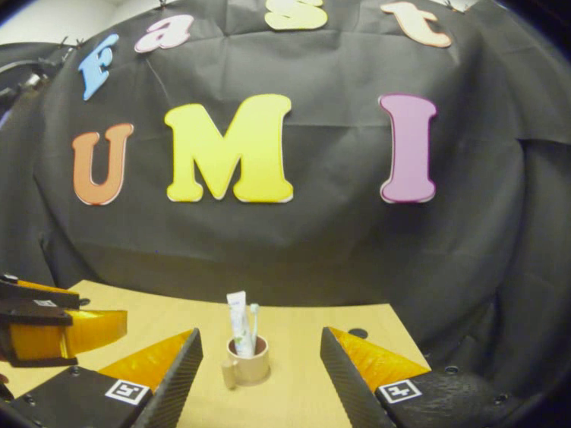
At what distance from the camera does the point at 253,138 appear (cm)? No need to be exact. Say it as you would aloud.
fifty-eight centimetres
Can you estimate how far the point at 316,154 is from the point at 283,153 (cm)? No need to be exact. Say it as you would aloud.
eight centimetres
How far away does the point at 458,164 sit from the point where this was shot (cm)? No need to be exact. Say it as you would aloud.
fifty-two centimetres
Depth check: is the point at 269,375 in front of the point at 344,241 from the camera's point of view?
yes
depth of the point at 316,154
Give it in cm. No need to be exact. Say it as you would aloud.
fifty-seven centimetres
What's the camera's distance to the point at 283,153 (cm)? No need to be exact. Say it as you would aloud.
fifty-eight centimetres
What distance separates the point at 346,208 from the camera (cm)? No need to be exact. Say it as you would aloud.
fifty-eight centimetres
